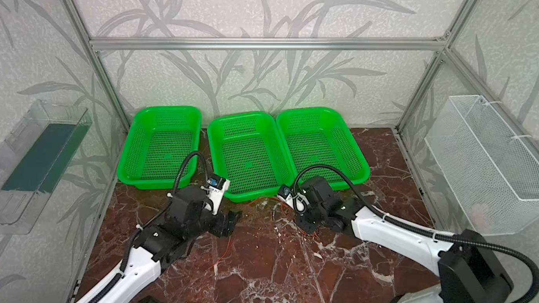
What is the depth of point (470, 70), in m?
0.88
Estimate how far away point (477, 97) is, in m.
0.81
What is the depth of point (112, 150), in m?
1.17
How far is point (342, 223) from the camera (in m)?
0.62
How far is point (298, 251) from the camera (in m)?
0.89
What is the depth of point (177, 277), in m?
0.85
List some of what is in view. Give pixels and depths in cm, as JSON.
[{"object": "aluminium frame", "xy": [446, 43], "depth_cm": 95.6}, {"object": "white wire mesh basket", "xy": [494, 193], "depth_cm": 78.1}]
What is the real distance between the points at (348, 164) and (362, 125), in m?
0.28
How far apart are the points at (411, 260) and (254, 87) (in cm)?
81.3
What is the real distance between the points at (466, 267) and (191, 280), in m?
0.68
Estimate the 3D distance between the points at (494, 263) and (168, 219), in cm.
57.9
